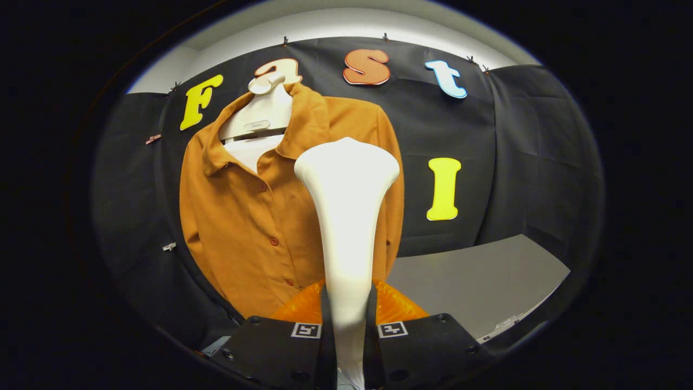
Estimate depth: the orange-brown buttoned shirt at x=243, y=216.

0.251 m

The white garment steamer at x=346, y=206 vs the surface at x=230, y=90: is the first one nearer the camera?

yep

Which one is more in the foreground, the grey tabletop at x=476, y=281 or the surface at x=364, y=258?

the surface at x=364, y=258

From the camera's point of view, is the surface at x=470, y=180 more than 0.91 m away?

nope

